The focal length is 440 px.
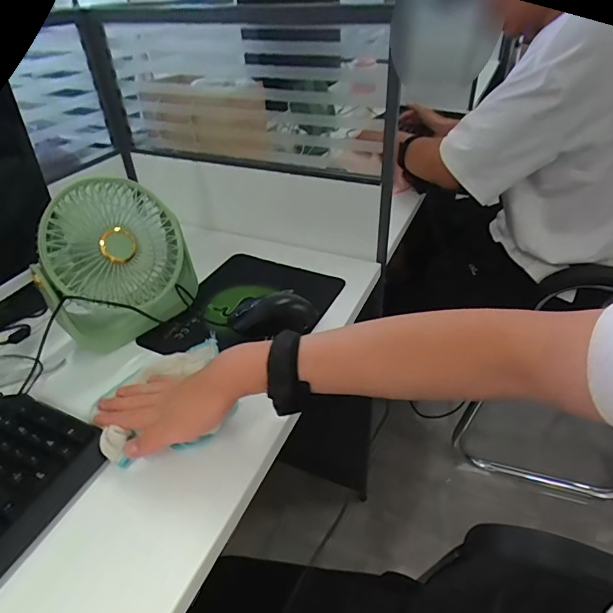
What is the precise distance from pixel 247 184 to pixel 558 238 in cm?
57.6

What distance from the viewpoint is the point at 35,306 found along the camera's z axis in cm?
59.3

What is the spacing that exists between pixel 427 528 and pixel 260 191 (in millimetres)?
1002

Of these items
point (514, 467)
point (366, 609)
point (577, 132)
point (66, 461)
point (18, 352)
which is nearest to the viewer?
point (66, 461)

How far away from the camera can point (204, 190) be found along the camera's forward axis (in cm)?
77.2

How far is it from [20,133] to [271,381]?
1.338ft

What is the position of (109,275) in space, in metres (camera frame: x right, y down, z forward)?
(-0.245, -0.038, 0.547)

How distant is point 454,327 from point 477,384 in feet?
0.149

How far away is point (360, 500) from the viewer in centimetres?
116.0

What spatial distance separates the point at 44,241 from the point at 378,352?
38.7cm

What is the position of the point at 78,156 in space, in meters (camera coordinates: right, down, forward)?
(-0.373, -0.244, 0.722)

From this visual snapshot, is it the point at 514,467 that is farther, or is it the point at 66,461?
the point at 514,467

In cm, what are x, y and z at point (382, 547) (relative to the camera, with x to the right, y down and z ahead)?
(18.8, 59.7, 108.7)

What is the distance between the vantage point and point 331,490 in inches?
45.59

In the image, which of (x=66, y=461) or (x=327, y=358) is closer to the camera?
(x=327, y=358)

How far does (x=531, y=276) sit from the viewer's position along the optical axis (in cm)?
91.4

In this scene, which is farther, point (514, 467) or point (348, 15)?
point (514, 467)

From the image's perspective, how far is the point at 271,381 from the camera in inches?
15.01

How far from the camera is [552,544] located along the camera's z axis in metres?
0.441

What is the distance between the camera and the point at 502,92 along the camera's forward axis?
2.344ft

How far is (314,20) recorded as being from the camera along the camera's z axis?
688 millimetres

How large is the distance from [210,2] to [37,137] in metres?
0.410

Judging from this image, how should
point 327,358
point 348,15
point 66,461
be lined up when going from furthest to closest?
1. point 348,15
2. point 66,461
3. point 327,358
